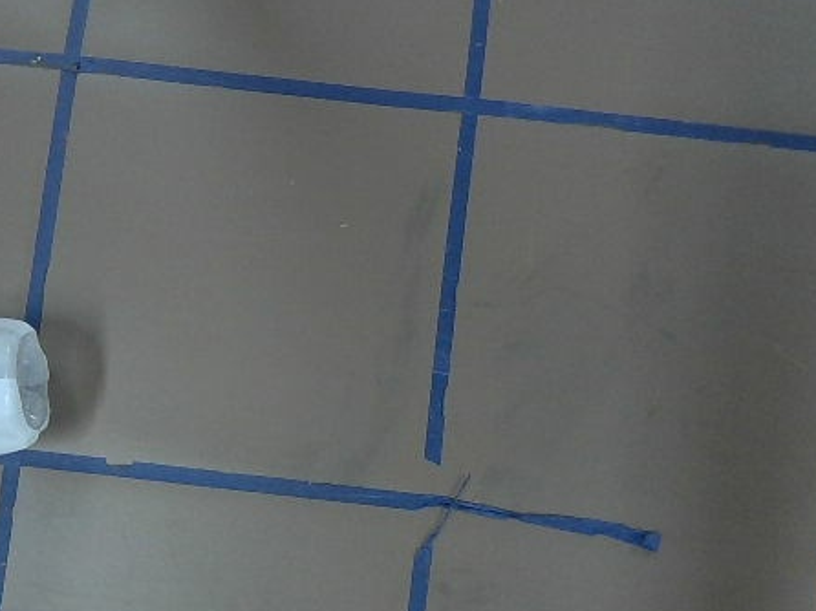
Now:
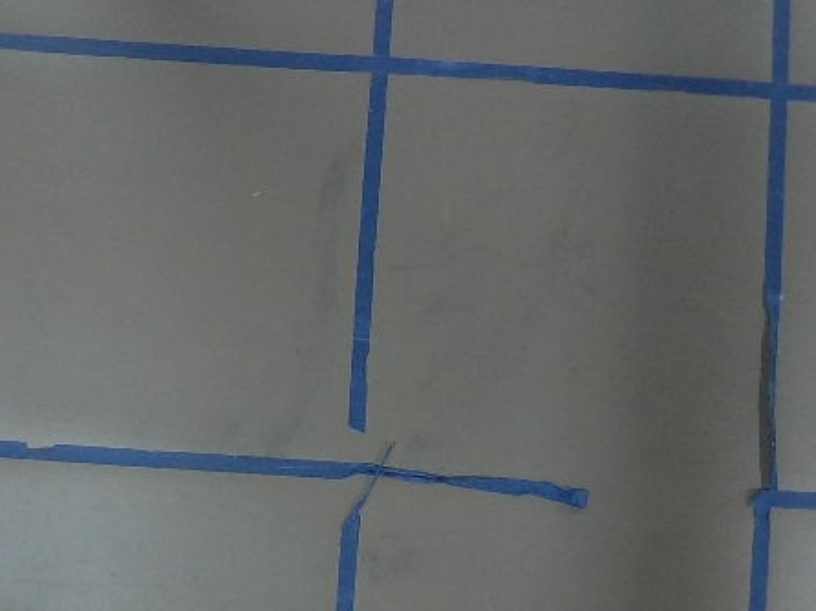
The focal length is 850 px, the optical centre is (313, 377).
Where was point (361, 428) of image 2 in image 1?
[436, 461]
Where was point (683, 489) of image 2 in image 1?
[755, 537]
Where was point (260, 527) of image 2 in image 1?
[333, 555]
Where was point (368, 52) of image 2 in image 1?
[459, 93]
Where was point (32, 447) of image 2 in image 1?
[111, 463]
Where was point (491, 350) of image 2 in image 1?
[569, 390]
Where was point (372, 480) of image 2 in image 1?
[445, 513]
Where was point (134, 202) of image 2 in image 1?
[224, 228]
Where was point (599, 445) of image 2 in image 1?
[673, 489]
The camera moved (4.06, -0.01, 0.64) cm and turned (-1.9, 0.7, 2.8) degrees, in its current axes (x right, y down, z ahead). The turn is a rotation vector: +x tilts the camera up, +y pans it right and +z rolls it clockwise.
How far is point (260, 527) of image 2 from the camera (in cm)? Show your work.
In image 1: (333, 555)
Lens distortion: small
With the camera's turn undone = (333, 555) rotated by (1.9, -0.7, -2.8) degrees = (330, 525)
Parallax in x = 330 - 260 = 70 px
Pixels from centre = 330 - 313 = 17 px
Depth = (focal length * move right - pixels from centre * move ahead) / parallax = (850 * 4.06 - 17 * 0.64) / 70 = (3451 - 10.88) / 70 = 3440.12 / 70 = 49.1 cm
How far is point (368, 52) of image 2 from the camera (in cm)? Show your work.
In image 1: (459, 93)
Lens distortion: small
With the camera's turn undone = (459, 93) rotated by (1.9, -0.7, -2.8) degrees = (435, 55)
Parallax in x = 435 - 368 = 67 px
Pixels from centre = 435 - 313 = 122 px
Depth = (focal length * move right - pixels from centre * move ahead) / parallax = (850 * 4.06 - 122 * 0.64) / 67 = (3451 - 78.08) / 67 = 3372.92 / 67 = 50.3 cm
